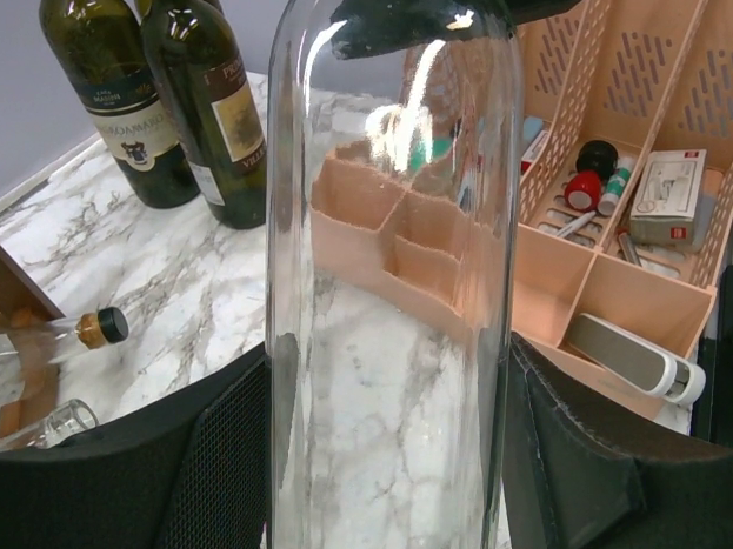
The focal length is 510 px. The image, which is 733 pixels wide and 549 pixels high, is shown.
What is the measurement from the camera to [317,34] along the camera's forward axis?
3.91 inches

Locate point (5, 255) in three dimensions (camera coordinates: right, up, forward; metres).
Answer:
(-0.274, 0.014, 0.413)

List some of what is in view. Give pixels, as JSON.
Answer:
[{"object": "clear glass wine bottle", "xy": [394, 226]}]

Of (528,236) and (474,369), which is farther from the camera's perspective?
(528,236)

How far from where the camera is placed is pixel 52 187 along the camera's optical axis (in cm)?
62.4

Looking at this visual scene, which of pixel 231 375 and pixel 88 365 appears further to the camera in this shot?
pixel 88 365

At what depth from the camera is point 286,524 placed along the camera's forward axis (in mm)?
110

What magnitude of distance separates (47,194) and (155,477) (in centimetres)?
65.6

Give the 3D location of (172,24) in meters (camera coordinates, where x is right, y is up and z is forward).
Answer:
(-0.147, 0.191, 0.402)

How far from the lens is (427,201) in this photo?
10.1 cm

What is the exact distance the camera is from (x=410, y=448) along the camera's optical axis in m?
0.105

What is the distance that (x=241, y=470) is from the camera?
9.8 centimetres

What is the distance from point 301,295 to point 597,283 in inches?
12.86

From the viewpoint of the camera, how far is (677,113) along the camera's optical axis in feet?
1.624

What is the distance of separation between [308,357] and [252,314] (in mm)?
373

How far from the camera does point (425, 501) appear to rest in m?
0.106

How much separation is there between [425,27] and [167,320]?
43.0 cm

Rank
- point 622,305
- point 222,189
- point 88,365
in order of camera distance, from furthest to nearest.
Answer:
point 222,189, point 88,365, point 622,305
